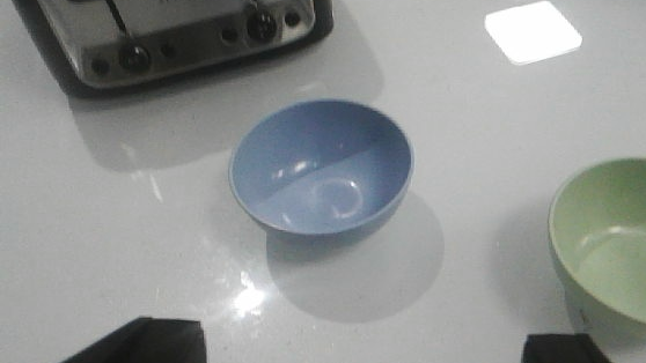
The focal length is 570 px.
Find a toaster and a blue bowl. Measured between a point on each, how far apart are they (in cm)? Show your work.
Toaster: at (107, 37), depth: about 48.9 cm
Blue bowl: at (322, 168), depth: about 46.8 cm
Gap in the image plane: about 21.7 cm
Depth gap = 48.9 - 46.8 = 2.1 cm
Distance = sqrt(gap in the image plane^2 + depth gap^2) = sqrt(21.7^2 + 2.1^2) = 21.8 cm
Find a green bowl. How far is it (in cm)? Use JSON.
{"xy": [644, 231], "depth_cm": 41.7}
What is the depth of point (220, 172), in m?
0.48
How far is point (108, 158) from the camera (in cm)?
50.1
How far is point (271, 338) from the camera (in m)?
0.39
